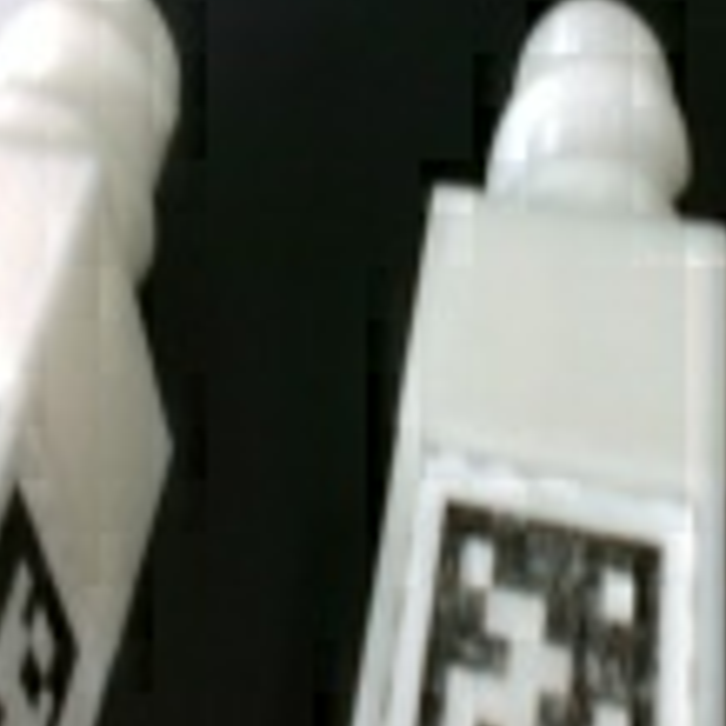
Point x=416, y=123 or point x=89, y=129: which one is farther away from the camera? Point x=416, y=123 is more distant.
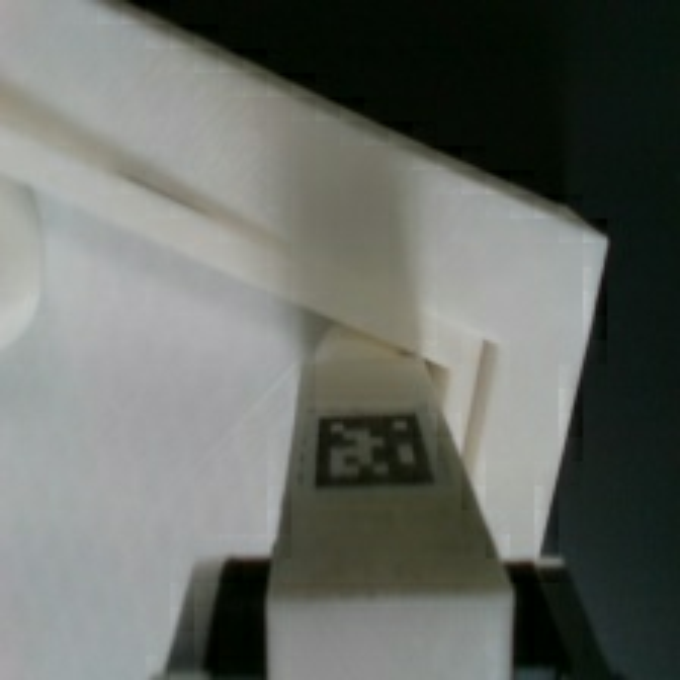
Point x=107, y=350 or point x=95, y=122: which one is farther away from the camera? Point x=107, y=350 is more distant.
